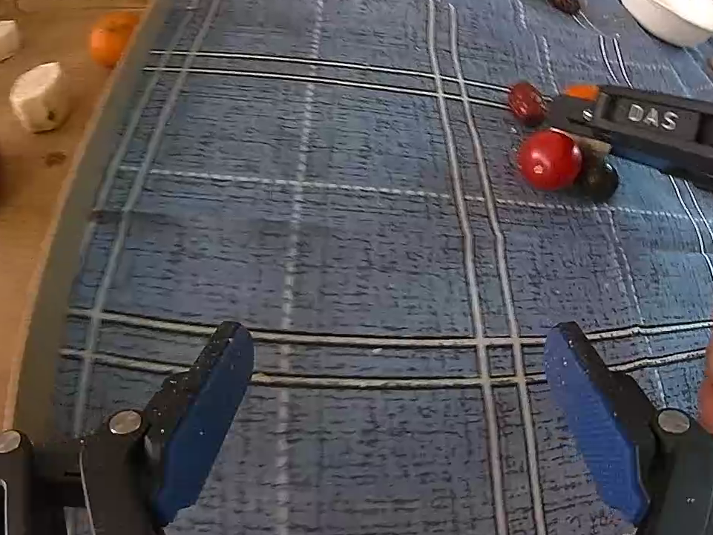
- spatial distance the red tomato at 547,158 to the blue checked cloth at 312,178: 11 centimeters.
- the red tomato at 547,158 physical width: 3 centimeters.
